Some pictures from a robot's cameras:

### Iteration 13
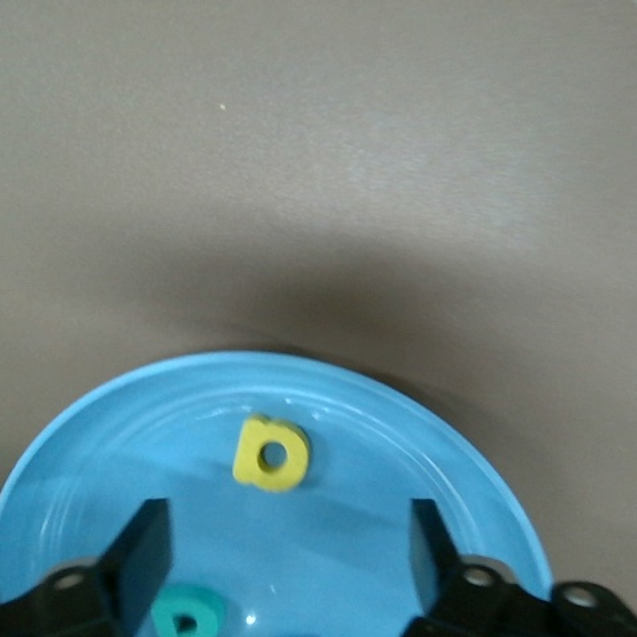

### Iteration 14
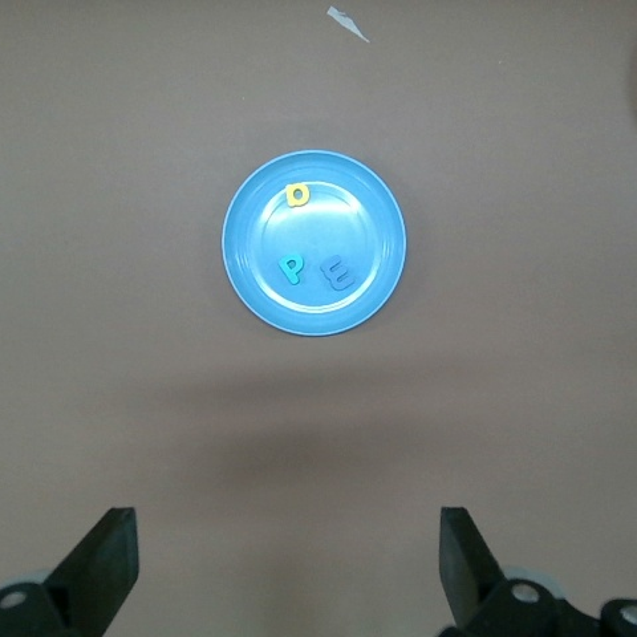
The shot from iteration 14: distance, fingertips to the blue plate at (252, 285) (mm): 418
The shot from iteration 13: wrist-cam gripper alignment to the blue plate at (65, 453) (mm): left 76, up 18
